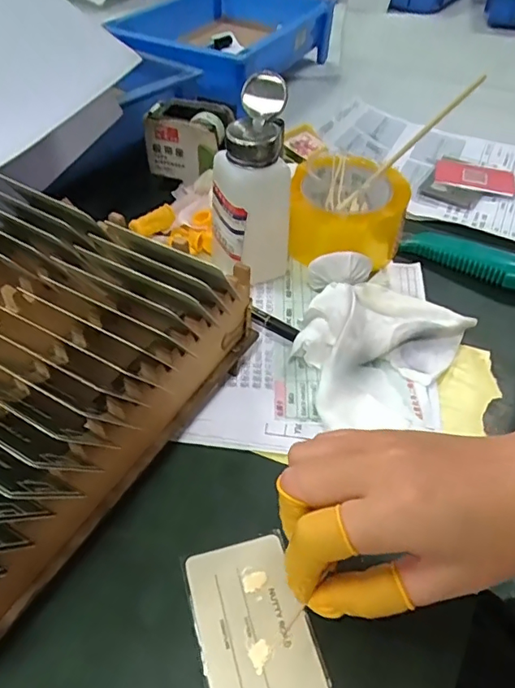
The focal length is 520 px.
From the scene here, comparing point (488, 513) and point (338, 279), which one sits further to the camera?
point (338, 279)

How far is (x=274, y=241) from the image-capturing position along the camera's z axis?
1.415 feet

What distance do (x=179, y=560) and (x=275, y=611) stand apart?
5.9 cm

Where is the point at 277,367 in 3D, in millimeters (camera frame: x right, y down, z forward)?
(15, 17, 384)

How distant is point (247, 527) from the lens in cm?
30.2

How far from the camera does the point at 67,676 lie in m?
0.25

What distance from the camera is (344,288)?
40.1 centimetres

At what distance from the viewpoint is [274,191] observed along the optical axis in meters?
0.40

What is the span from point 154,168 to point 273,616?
427 mm

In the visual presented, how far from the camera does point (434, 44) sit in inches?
30.80

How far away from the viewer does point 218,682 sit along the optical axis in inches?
9.71

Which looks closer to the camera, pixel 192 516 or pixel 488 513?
pixel 488 513

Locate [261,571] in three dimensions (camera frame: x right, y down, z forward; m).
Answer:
(0.002, 0.124, 0.282)

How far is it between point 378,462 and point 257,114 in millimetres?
267

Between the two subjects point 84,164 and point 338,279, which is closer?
point 338,279

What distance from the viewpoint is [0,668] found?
246mm

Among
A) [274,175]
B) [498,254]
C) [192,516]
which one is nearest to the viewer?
[192,516]

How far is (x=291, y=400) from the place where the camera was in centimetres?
36.4

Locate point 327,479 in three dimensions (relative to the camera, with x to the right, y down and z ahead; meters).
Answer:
(0.032, 0.061, 0.234)

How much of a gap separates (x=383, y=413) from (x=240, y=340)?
11.1 cm

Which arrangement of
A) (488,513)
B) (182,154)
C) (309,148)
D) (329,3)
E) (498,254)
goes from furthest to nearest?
(329,3) > (309,148) > (182,154) > (498,254) > (488,513)

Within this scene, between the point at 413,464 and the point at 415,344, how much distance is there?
0.597 feet

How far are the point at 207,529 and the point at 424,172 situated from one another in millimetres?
462
